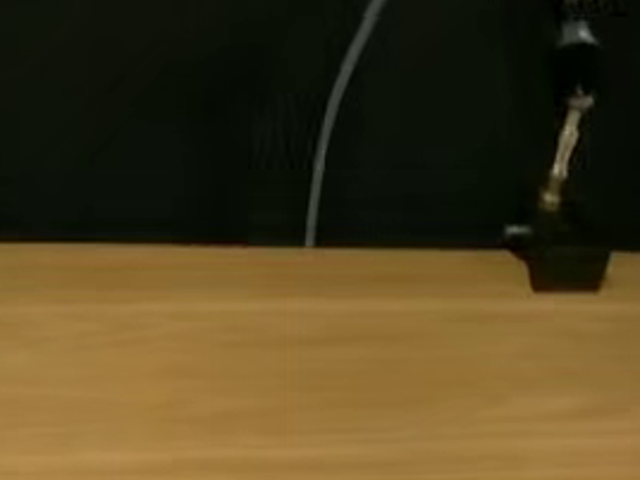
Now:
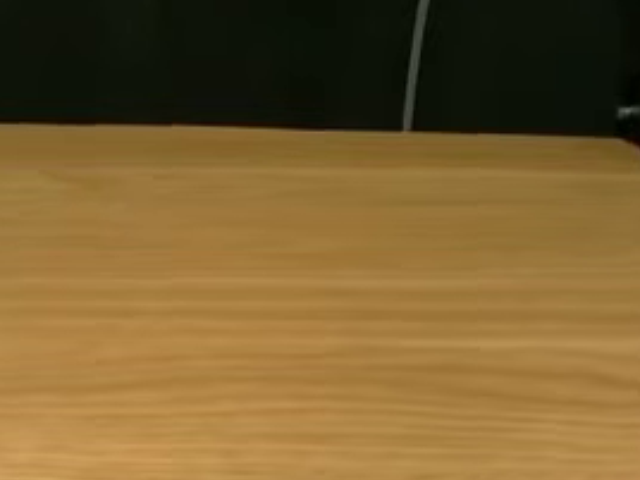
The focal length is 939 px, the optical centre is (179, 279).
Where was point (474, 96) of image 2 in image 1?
[376, 197]
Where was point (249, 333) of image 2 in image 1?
out of view
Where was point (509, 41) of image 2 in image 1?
[409, 148]
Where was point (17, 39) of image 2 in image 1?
out of view
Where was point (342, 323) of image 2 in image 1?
out of view
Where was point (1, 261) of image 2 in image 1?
out of view
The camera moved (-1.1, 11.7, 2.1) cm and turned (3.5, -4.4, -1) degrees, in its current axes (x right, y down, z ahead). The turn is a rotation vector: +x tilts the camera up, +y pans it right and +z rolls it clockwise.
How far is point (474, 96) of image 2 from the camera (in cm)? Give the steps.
In image 1: (376, 197)
Lens distortion: small
With the camera's turn undone = (376, 197) rotated by (-3.5, 4.4, 1) degrees = (453, 258)
Shift in y = 258 − 96 = 162 px
Pixels from centre = 258 − 279 = -21 px
Depth = (focal length × move down − pixels from centre × move ahead) / shift = (939 × 11.7 − (-21) × 2.1) / 162 = (10986.3 − (-44.1)) / 162 = 11030.4 / 162 = 68.1 cm
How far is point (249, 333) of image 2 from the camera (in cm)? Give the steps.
In image 1: out of view, so can't triangulate
Depth by eye ≈ 40.8 cm
